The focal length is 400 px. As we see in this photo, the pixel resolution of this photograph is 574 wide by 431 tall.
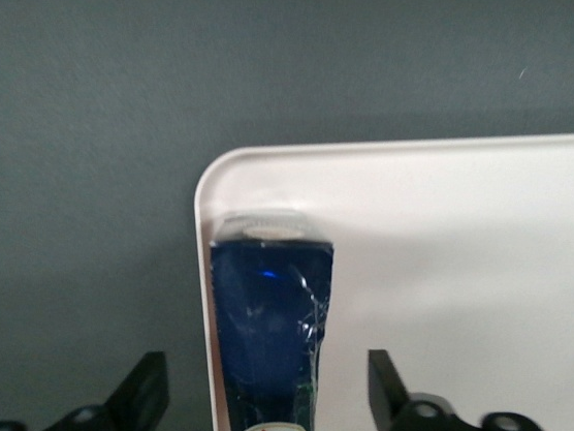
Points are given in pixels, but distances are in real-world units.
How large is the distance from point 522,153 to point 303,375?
0.460 ft

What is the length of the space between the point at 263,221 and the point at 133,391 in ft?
0.276

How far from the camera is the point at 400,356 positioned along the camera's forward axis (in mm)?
197

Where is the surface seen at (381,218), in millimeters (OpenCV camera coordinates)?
(44, 2, 186)

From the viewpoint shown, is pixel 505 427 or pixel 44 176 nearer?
pixel 505 427

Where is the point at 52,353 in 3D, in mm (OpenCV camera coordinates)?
(-113, 67, 191)

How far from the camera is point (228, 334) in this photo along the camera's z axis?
158 millimetres

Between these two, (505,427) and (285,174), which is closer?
(505,427)

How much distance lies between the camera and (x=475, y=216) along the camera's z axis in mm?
187

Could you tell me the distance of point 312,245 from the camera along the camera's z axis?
15.6cm

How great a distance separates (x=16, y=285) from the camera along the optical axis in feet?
0.609

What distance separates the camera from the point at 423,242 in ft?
0.617

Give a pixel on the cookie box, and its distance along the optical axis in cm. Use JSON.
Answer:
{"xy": [269, 305], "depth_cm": 15.1}

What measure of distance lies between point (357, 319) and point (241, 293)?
70 mm

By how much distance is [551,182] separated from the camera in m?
0.185

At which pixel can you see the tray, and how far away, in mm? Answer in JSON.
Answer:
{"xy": [455, 243], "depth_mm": 188}

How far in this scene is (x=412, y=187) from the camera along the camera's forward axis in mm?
184

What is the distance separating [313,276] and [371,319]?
0.193 ft
